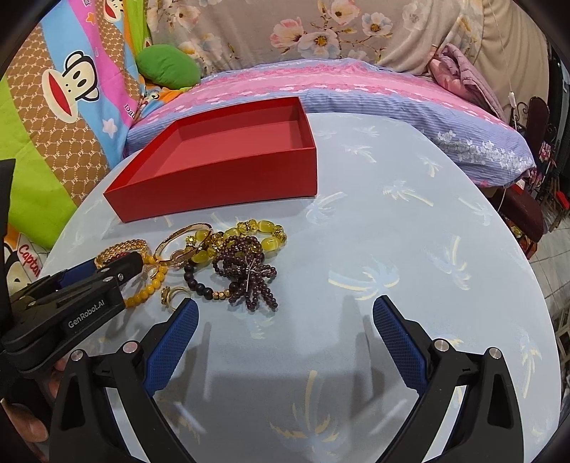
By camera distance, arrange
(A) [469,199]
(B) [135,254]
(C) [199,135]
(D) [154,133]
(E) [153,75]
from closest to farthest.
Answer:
(B) [135,254] < (A) [469,199] < (C) [199,135] < (D) [154,133] < (E) [153,75]

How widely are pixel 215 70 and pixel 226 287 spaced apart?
50.44 inches

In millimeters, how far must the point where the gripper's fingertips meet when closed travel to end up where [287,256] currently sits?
43

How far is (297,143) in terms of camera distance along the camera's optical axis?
0.291 meters

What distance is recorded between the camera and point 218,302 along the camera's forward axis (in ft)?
0.480

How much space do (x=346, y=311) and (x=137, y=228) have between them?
0.763ft

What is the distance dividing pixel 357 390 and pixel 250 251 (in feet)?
0.373

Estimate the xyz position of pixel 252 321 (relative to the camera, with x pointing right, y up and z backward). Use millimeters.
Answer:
(-22, -53, -134)

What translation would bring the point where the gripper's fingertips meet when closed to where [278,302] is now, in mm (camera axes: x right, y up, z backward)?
(-6, -5, -13)

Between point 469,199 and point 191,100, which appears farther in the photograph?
point 191,100

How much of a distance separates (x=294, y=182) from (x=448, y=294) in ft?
0.520

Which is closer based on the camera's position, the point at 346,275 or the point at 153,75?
the point at 346,275

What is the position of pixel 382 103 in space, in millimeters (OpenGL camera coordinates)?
(212, 301, -385)

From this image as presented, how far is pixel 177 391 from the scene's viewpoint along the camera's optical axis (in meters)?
0.103

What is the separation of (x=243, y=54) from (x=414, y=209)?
1221mm

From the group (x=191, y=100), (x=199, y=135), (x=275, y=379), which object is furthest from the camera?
(x=191, y=100)

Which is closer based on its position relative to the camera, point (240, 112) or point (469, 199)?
point (469, 199)

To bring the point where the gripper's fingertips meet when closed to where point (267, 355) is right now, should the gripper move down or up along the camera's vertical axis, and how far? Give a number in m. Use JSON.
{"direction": "down", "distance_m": 0.033}

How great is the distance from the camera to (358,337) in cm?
11.9

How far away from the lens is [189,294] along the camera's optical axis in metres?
0.151

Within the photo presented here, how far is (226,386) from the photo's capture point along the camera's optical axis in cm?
10.7

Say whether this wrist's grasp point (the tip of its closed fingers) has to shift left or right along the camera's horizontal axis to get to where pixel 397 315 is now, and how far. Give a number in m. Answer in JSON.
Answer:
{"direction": "right", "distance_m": 0.050}

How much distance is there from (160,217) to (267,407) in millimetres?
213

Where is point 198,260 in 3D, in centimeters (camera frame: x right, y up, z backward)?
(-6.9, -1.6, -16.4)

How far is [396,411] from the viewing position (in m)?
0.084

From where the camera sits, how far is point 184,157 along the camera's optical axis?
317mm

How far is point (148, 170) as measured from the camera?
273 millimetres
